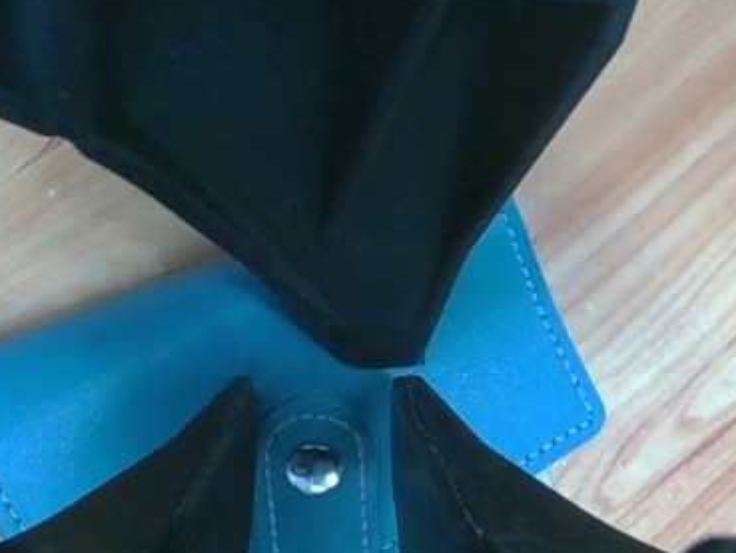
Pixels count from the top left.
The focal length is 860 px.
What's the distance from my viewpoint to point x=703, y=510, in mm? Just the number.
182
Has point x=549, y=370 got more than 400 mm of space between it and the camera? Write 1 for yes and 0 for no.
0
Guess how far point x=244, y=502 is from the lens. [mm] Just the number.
121
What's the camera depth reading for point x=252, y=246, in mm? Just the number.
120
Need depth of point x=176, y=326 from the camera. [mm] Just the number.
147
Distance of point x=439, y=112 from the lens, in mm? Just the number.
114
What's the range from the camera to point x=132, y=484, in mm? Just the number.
95
